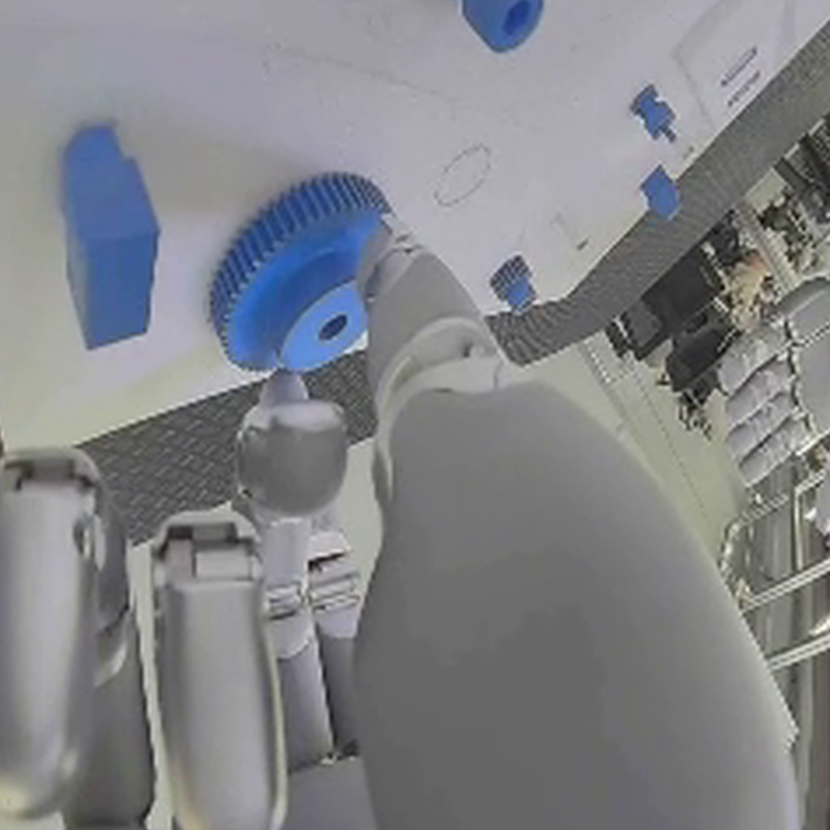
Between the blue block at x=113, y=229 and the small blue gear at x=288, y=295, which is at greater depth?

the small blue gear

